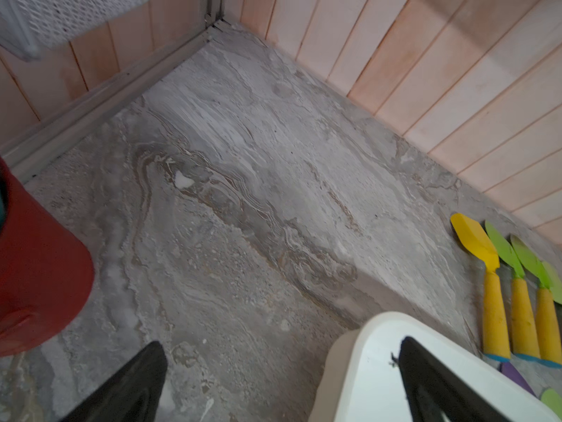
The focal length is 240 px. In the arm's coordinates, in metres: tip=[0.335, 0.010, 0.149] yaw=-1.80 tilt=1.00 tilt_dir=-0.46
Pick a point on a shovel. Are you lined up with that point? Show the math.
Shovel: pixel (476, 242)
Spot straight below the gripper: (230, 351)
Offset right in the image ≈ 0.334 m
Offset up in the image ≈ 0.126 m
Image right, in the arm's axes = (cos(yaw), sin(yaw)) = (cos(-1.80), sin(-1.80)) = (-0.227, -0.974)
Image up, in the arm's axes = (-sin(yaw), cos(yaw)) = (0.974, -0.227)
Move = offset right × image right + offset up × image up = 0.334 × (-0.227, -0.974) + 0.126 × (0.974, -0.227) = (0.047, -0.354) m
Target = tip + move = (0.335, 0.010) + (0.047, -0.354) = (0.382, -0.344) m
Distance to move = √(0.047² + (-0.354)²) = 0.357 m
Lined up (within 0.02 m)? 0.357 ≥ 0.02, so no
